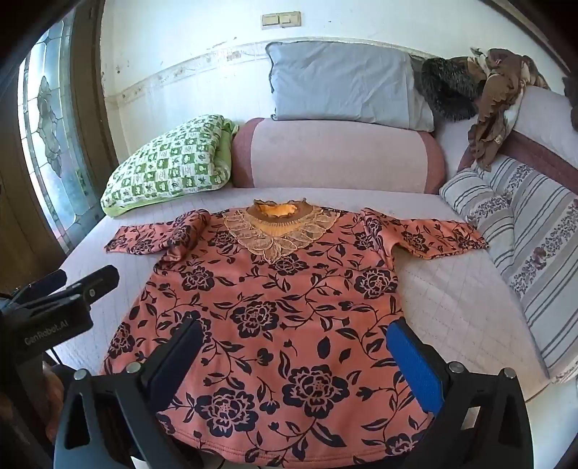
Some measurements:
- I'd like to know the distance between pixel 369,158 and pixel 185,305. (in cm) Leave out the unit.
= 71.8
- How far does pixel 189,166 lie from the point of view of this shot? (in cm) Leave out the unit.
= 61.7
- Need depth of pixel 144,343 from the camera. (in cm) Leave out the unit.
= 27.9
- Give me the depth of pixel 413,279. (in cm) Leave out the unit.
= 38.7
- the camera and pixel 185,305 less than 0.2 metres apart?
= No.
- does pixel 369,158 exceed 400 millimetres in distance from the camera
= Yes.
